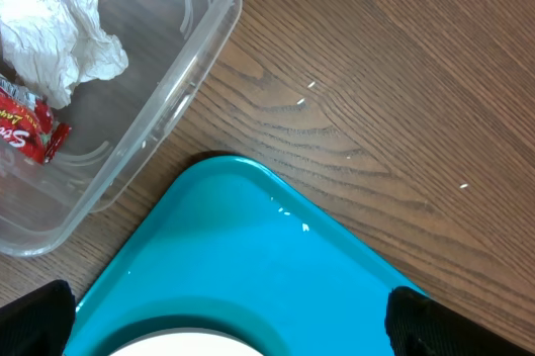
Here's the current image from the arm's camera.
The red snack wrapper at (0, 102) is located 7 in from the end effector's fingertips.
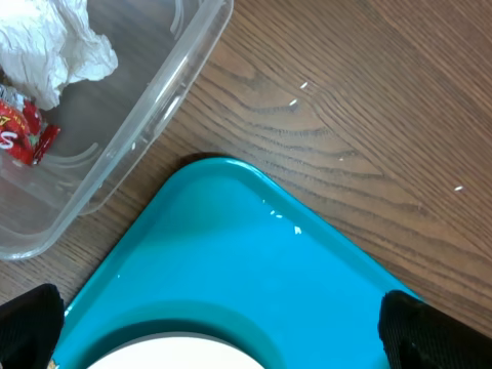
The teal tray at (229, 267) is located 7 in from the end effector's fingertips.
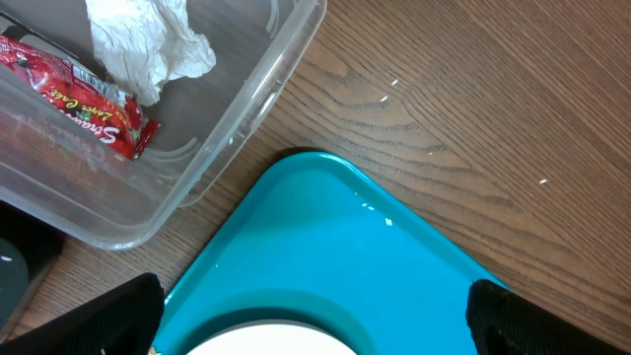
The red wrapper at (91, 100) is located 7 in from the end effector's fingertips.
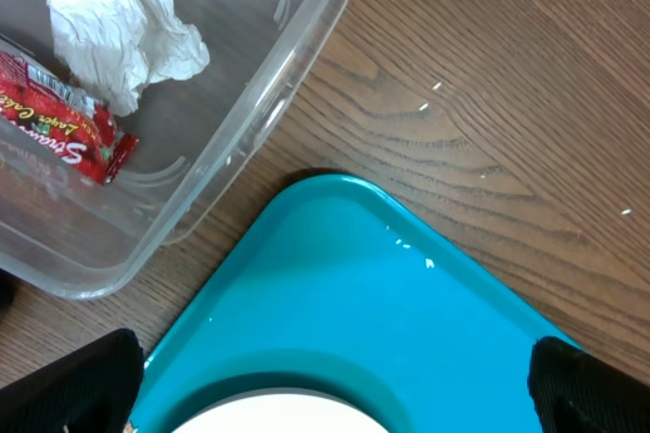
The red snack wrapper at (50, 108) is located 7 in from the end effector's fingertips.
